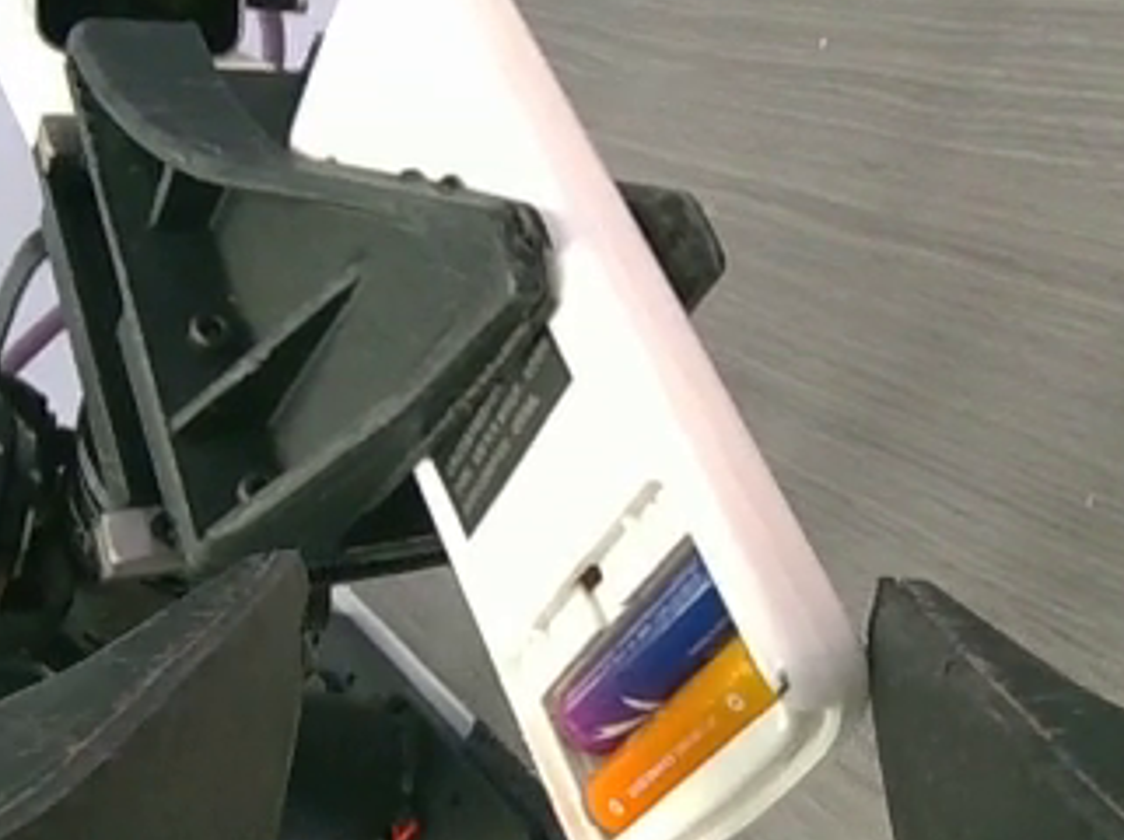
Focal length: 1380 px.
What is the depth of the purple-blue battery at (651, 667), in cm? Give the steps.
True span ≈ 1.1 cm
Edge pixels: (611, 627), (675, 691)
Apparent span = √((675 − 611)² + (691 − 627)²) = 91 px
Distance from the camera = focal length × true span / apparent span = 1380 × 1.1 / 91 = 16.7 cm
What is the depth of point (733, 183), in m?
0.507
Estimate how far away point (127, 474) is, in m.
0.219
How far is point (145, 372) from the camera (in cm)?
21.8
